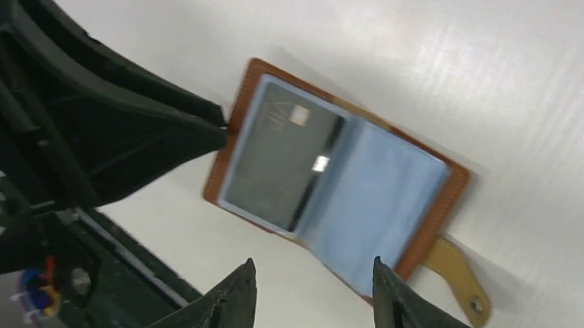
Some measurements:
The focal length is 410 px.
The z-distance from the camera to the card holder at (310, 167) is 10.3 inches.
The maximum extent of the card holder at (310, 167) is roughly 6.0 inches.
For the card holder at (310, 167), the width is 3.9 inches.
